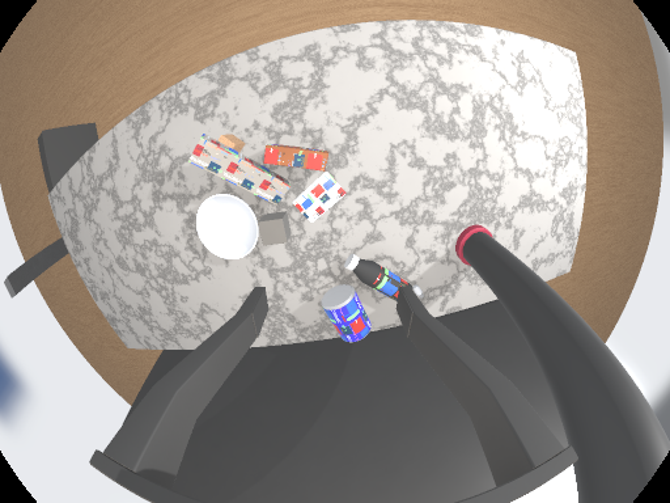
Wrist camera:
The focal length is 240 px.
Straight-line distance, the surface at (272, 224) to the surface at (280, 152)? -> 12.5 cm
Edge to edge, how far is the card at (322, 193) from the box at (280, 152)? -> 0.9 cm
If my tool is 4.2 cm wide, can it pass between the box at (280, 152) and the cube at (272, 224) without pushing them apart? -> Yes
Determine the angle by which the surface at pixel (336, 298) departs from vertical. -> 1°
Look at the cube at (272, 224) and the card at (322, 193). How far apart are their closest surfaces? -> 1.8 cm
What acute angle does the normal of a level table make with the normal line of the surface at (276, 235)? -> 0°
